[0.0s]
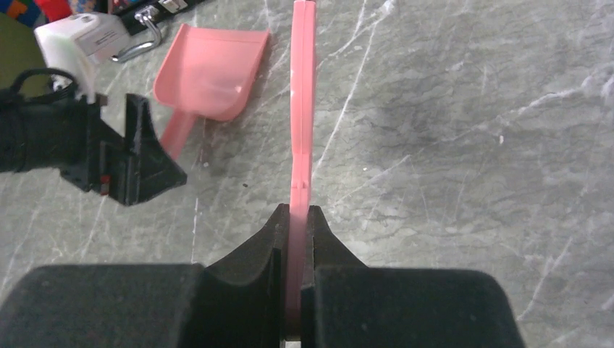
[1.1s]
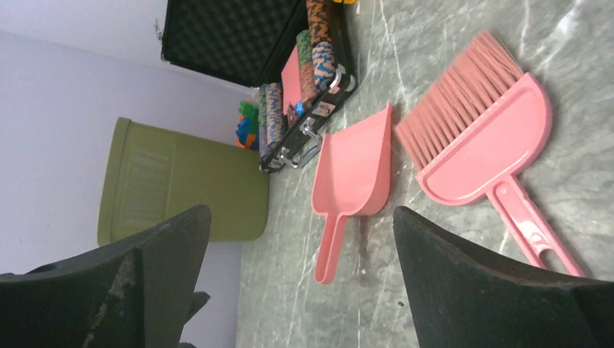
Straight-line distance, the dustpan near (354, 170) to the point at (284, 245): 9.5 in.
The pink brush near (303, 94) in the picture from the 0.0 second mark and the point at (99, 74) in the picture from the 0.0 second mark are 19.7 in apart.
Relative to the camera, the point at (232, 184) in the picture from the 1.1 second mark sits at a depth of 25.2 in.
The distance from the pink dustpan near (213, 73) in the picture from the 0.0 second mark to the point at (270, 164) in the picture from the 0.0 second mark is 6.0 in.
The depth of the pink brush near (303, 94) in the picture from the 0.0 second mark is 5.5 in.
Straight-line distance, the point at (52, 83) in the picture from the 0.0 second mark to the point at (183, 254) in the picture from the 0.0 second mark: 9.0 in.
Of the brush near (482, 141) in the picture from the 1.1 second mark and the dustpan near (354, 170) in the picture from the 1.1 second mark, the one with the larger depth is the dustpan.
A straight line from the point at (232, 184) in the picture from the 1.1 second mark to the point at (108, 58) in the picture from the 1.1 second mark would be 19.1 in long.
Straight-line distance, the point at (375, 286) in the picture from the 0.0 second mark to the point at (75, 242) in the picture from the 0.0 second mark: 22.3 in.
